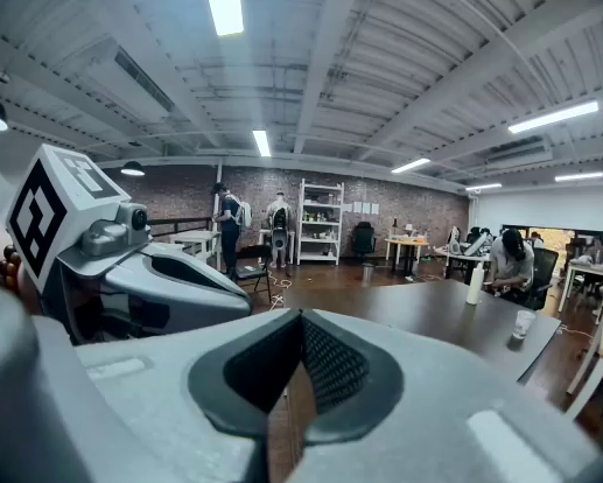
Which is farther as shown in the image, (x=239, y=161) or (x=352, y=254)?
(x=352, y=254)

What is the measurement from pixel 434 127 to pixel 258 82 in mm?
3194

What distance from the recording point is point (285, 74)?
1.66 metres

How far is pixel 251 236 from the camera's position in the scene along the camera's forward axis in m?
4.32

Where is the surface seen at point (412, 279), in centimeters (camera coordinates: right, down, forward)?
(228.1, 82.9, 332.7)

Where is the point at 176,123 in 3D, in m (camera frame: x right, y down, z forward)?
(-2.526, -2.296, 2.627)

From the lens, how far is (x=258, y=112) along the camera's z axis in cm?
256.7

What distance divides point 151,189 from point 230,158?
242.6cm

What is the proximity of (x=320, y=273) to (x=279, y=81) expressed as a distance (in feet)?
11.12

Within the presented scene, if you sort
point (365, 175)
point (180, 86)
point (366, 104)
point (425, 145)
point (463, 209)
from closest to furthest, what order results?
point (180, 86)
point (366, 104)
point (425, 145)
point (365, 175)
point (463, 209)

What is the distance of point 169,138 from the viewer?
3240 millimetres

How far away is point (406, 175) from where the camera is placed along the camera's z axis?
4.62 meters

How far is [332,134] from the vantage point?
3370 mm

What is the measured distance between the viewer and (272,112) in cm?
257.1

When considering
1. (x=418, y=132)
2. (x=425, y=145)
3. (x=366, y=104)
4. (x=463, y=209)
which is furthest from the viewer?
(x=463, y=209)

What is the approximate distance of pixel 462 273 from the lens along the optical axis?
11.125 ft

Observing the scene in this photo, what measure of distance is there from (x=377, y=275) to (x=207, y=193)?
14.672ft

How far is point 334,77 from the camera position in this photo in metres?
1.69

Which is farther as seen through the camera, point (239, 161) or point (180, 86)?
point (239, 161)

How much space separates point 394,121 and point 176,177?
16.852 ft

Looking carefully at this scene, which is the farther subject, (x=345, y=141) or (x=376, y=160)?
(x=376, y=160)

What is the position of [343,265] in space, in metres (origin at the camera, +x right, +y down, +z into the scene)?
(1.015, 0.590, 4.249)

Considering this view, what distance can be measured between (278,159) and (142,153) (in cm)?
389.2
